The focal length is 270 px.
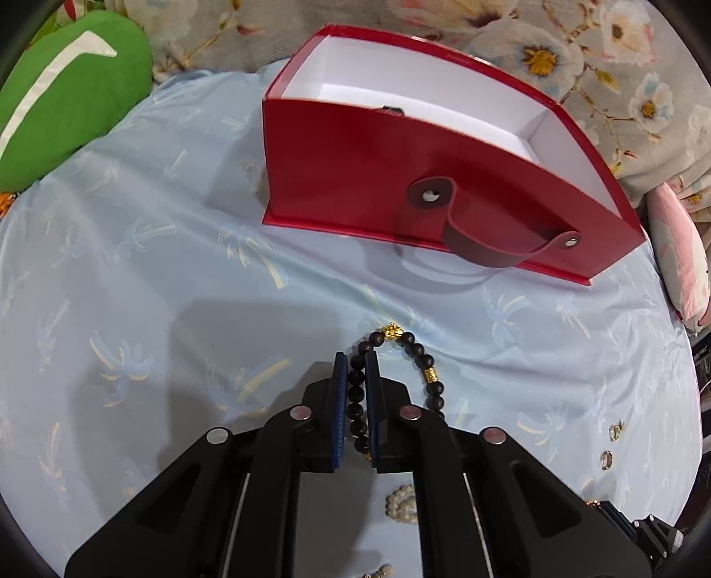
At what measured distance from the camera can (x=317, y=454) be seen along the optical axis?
0.06m

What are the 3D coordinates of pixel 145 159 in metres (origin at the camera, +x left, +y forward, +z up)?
(0.204, 0.185, 0.125)

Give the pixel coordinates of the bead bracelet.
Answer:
(400, 356)

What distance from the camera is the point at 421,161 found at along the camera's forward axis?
0.415 feet

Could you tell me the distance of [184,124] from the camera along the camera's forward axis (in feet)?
0.70

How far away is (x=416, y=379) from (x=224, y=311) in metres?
0.11

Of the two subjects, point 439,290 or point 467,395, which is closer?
point 467,395

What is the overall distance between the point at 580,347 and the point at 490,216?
0.14 meters

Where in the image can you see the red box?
(356,178)

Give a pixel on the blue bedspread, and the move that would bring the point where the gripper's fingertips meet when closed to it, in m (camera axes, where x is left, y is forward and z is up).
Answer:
(156,289), offset (0.118, 0.000, 0.034)

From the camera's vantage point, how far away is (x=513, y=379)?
0.475 feet

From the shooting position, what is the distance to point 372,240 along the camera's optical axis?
0.18m

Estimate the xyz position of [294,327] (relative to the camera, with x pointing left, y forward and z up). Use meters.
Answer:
(0.031, 0.139, -0.020)

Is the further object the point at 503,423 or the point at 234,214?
the point at 234,214

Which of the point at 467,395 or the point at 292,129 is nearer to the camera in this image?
the point at 292,129

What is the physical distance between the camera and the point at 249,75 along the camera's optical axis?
0.28 meters

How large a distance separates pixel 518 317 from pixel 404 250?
0.10 m

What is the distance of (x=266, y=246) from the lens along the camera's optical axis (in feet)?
0.53

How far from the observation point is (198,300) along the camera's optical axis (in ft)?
0.44

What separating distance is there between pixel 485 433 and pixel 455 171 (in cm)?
12.4
